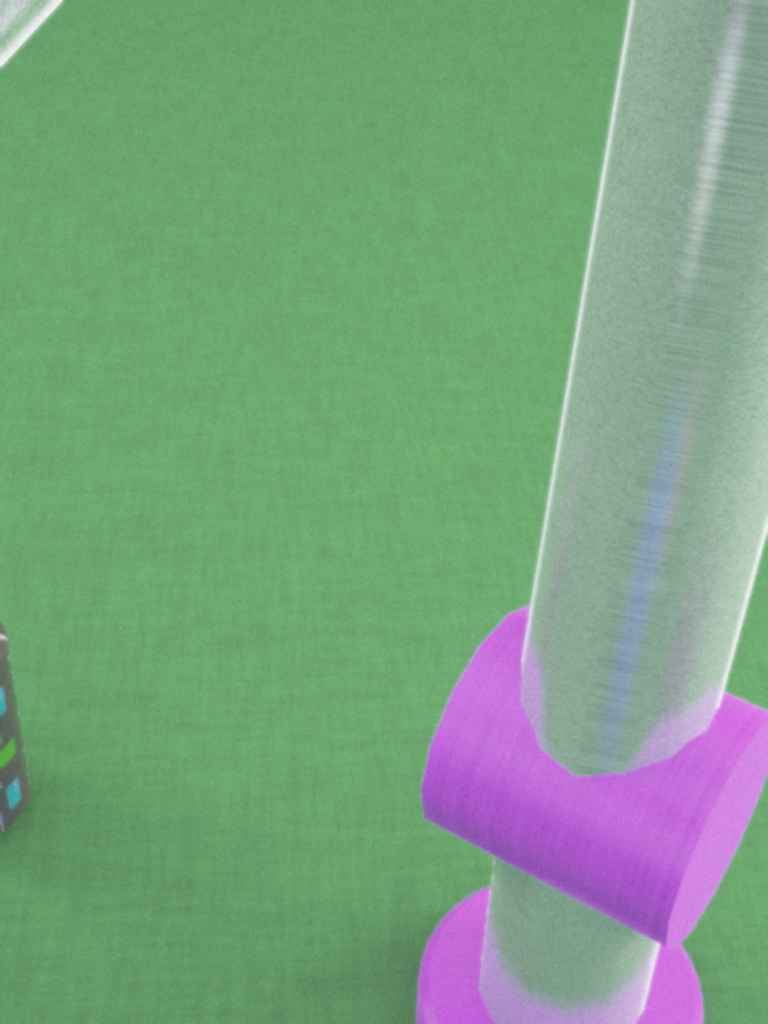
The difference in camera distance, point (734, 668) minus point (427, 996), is twenty-two centimetres.
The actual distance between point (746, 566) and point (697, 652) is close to three centimetres.
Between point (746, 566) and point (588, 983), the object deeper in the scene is point (588, 983).
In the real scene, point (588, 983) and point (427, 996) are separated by nine centimetres, point to point.
